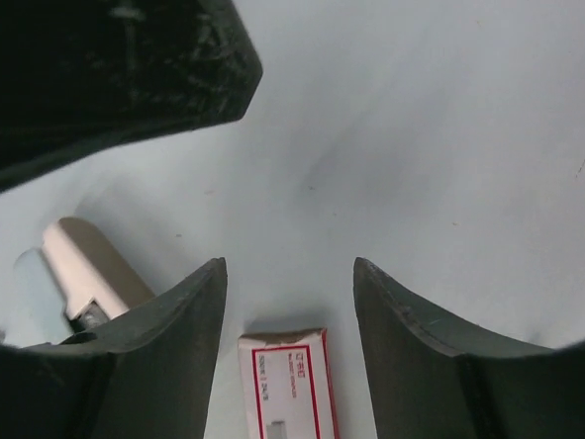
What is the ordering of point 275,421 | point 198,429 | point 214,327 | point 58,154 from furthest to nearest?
point 275,421
point 214,327
point 198,429
point 58,154

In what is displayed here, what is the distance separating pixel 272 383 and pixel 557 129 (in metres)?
0.168

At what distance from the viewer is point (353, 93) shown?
0.183 meters

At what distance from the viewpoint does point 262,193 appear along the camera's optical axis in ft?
0.619

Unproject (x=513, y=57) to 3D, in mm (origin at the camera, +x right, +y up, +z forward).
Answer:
(97, 71, 169)

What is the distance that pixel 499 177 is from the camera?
6.59 inches

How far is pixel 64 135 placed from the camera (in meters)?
0.045

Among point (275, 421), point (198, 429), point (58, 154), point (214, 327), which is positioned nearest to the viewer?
point (58, 154)

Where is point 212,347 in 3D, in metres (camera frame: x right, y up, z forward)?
(-0.026, -0.042, 0.125)

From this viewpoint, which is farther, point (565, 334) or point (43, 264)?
point (43, 264)

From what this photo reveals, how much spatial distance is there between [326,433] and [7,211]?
21.1cm

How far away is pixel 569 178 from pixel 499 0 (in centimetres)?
8.5

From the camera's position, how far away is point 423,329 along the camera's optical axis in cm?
8.0

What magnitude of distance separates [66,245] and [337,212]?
12.8 centimetres

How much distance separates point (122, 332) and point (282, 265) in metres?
0.111

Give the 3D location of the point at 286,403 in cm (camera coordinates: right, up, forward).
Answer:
(-0.3, -8.7, 18.0)

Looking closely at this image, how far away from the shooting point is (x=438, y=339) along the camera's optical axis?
73mm

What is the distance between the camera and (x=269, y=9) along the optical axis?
19.4 cm

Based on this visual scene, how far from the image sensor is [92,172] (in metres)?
0.210

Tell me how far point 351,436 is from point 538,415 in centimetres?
15.0

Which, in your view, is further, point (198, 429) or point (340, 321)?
point (340, 321)

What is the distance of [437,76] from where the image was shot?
0.576 ft
